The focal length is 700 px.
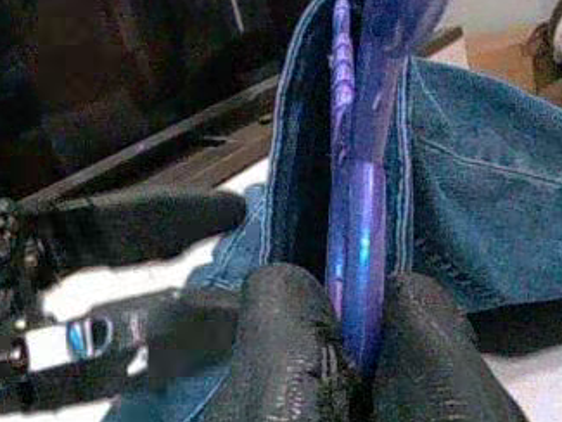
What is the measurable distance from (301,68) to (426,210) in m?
0.142

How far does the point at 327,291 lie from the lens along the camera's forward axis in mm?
91

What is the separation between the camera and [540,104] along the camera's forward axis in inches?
12.17

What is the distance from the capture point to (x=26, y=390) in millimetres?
213

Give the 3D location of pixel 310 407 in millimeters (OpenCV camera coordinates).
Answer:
(3, 18, 63)

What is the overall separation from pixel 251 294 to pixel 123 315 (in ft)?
0.458

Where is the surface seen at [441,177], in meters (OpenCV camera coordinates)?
(0.067, -0.014, 0.290)

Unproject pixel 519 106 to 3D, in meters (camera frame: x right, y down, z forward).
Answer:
(0.105, -0.046, 0.307)

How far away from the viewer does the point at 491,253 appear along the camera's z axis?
0.299m

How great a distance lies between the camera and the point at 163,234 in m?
0.282

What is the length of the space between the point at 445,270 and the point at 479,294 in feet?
0.073

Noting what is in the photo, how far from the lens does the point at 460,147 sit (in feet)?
0.965

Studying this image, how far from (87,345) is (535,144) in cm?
20.5

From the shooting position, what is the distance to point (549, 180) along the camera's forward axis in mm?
300

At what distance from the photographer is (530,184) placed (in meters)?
0.299

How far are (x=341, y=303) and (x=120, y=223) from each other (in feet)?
0.653

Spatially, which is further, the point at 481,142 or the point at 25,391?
the point at 481,142

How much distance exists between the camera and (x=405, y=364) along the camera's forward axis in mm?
73
